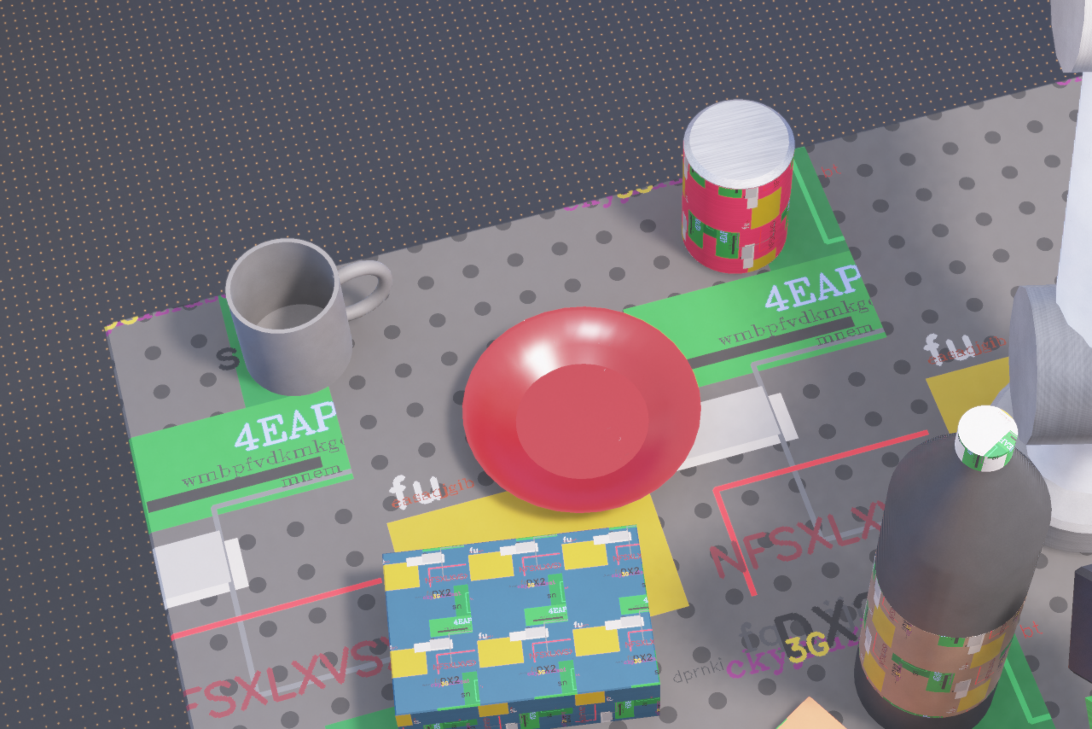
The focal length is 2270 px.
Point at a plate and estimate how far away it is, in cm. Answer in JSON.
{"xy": [582, 410], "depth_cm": 153.0}
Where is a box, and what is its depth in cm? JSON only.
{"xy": [522, 632], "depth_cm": 139.6}
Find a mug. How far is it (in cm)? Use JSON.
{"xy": [291, 300], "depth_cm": 157.8}
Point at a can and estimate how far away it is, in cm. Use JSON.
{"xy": [736, 186], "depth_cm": 149.5}
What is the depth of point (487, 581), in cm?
141.5
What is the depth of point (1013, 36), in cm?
256.4
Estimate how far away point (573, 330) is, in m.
1.55
